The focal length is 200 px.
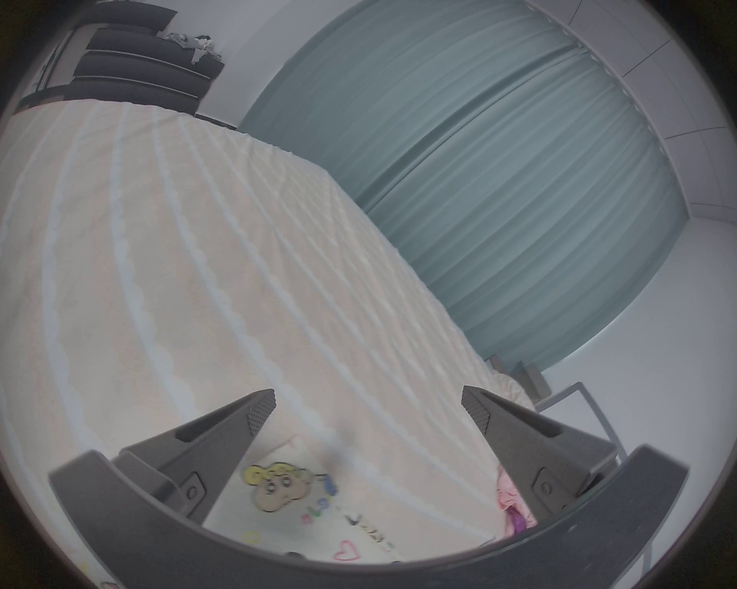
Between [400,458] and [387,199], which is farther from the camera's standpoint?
[387,199]

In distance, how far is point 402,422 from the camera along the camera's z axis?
0.246 metres

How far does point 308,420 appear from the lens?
16.2cm

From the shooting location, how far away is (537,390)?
985 mm

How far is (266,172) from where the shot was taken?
0.420m

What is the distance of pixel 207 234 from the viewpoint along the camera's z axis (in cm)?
19.4

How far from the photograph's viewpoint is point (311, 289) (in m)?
0.285

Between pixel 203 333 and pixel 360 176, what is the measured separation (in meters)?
1.279

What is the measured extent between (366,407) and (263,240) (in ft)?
0.885

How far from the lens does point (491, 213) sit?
0.988m

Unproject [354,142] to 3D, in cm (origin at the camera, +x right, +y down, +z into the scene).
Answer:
(-7.9, -97.7, 109.0)

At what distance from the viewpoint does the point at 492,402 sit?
0.063m

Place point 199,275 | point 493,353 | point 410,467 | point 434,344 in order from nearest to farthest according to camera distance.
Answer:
point 199,275
point 410,467
point 434,344
point 493,353

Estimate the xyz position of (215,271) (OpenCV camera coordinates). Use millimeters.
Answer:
(-160, -24, 179)

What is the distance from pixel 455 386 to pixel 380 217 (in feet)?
3.388

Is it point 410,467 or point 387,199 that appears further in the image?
point 387,199

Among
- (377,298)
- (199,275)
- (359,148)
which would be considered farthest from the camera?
(359,148)

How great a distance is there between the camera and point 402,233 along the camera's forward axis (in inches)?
46.29

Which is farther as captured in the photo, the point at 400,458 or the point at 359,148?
the point at 359,148

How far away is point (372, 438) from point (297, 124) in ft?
5.908

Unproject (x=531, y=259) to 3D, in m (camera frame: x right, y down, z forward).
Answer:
(0.981, -0.210, 0.974)

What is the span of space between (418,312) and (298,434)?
0.494 m

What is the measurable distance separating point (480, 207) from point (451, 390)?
103.7cm
